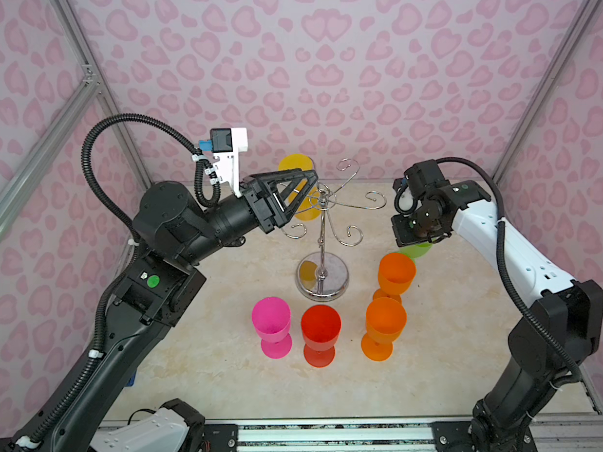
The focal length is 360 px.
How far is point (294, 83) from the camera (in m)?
1.000
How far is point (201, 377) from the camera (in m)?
0.839
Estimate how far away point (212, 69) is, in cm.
96.3
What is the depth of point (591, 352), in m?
0.491
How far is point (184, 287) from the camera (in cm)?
43.9
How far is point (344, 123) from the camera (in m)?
1.094
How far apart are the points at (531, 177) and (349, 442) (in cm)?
89.4
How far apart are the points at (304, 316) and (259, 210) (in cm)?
37.2
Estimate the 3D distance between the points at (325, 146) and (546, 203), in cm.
65.7
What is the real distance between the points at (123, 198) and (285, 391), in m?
0.746
